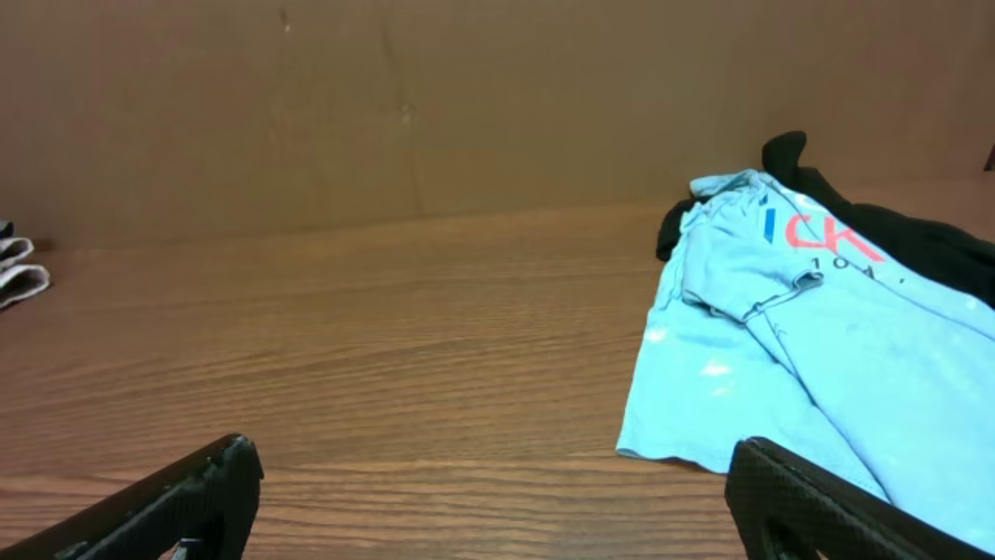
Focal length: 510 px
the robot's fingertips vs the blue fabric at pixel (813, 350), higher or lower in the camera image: lower
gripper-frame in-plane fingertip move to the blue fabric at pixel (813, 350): right: 8 inches and down: 4 inches
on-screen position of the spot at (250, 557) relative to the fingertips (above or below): below
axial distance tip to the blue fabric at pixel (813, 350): 8 inches
